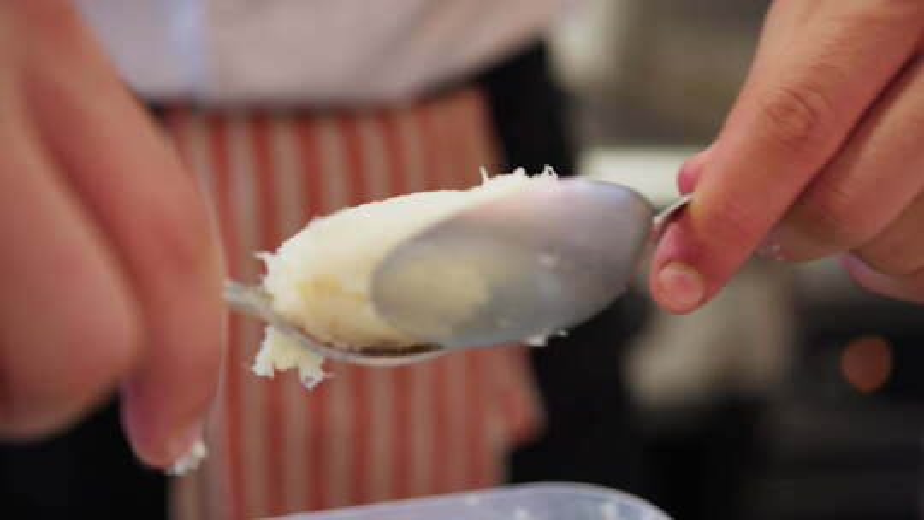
Measured end to end, the white whipped food at (349, 265) is approximately 8.0 cm.
The real width of the white whipped food at (349, 265) is roughly 3.5 cm.
